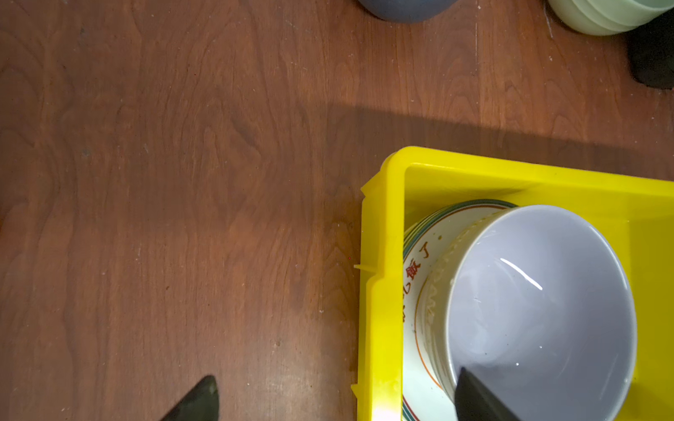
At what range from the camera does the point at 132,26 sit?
0.246 metres

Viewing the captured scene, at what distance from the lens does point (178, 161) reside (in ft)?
0.789

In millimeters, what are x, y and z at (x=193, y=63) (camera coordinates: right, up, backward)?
(-125, 119, -254)

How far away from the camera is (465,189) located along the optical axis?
0.212 meters

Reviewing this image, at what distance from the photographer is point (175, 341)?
0.730 feet

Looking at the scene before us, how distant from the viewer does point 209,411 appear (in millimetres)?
83

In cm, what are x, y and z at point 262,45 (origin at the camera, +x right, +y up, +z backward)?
(-6.9, 14.2, -27.0)

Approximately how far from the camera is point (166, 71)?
24.8cm

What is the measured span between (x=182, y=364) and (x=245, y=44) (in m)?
0.263

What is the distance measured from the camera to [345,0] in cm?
29.6

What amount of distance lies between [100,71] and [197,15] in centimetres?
9.1

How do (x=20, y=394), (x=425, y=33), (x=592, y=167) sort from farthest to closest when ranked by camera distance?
(x=592, y=167), (x=425, y=33), (x=20, y=394)

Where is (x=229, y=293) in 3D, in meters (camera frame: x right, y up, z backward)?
(-0.090, -0.066, -0.236)

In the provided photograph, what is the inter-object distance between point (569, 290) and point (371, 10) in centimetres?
28.6

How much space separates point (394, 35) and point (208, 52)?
184 mm

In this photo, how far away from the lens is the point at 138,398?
0.212m

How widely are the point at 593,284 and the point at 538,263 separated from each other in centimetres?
3.5

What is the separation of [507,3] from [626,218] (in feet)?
0.901

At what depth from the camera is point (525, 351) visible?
0.223 meters

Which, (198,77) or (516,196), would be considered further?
(198,77)

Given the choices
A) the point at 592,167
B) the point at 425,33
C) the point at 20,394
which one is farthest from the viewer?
the point at 592,167

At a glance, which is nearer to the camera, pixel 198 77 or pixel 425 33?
pixel 198 77
